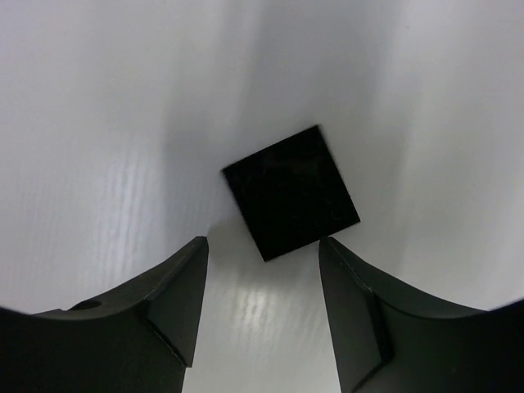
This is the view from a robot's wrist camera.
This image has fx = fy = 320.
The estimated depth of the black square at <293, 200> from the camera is 14.4 centimetres.
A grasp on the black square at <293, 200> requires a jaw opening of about 4.7 centimetres.
